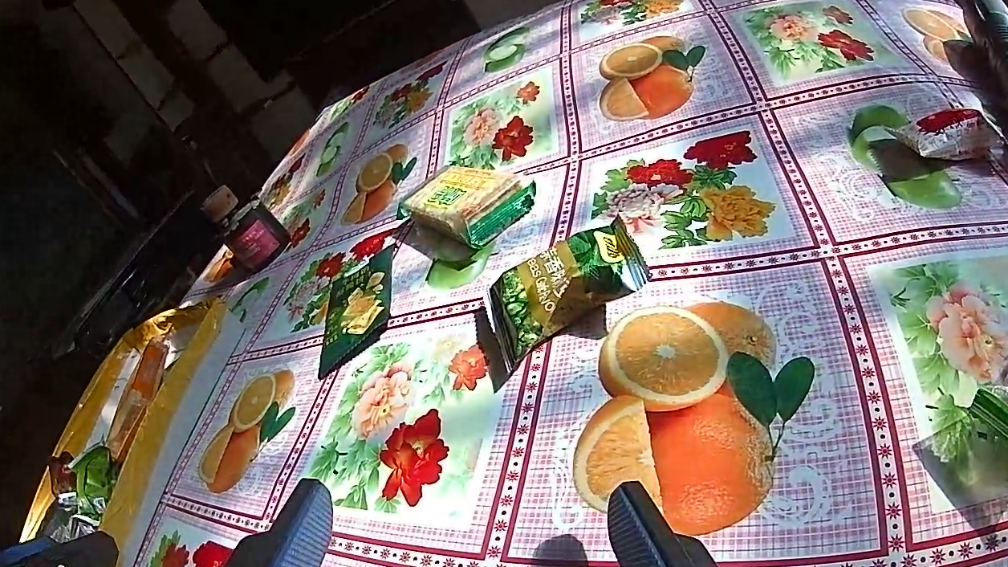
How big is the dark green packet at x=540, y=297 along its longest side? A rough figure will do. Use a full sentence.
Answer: Lengthwise, the dark green packet at x=540, y=297 comes in at around 69 mm.
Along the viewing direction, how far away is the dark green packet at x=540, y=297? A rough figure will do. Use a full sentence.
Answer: The dark green packet at x=540, y=297 is at a depth of 188 mm.
